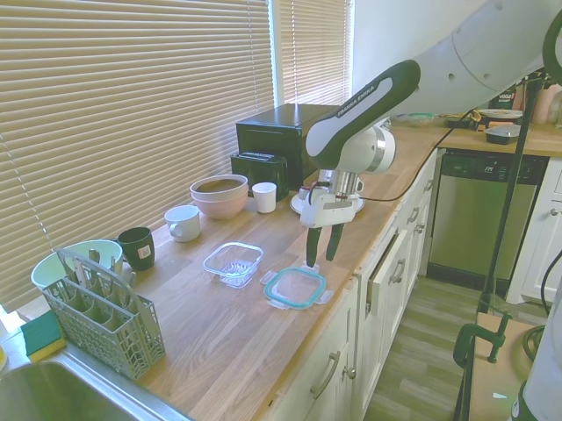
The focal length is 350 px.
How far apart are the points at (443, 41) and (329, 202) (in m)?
0.372
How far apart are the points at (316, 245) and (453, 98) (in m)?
0.404
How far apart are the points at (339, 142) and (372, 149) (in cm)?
8.4
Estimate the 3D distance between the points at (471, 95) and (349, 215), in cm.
42.2
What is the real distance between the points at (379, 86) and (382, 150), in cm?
15.3
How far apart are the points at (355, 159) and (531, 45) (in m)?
0.300
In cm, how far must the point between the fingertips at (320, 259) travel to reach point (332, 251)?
4.3
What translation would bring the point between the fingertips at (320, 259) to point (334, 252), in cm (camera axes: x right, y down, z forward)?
3.5, -1.4, 2.3
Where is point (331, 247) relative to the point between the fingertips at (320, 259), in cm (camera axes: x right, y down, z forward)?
2.9, -2.4, 2.6
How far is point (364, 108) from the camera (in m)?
0.544
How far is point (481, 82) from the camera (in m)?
0.447
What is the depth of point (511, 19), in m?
0.393
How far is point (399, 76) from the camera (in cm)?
49.5
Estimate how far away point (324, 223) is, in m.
0.757
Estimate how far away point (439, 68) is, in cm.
46.9
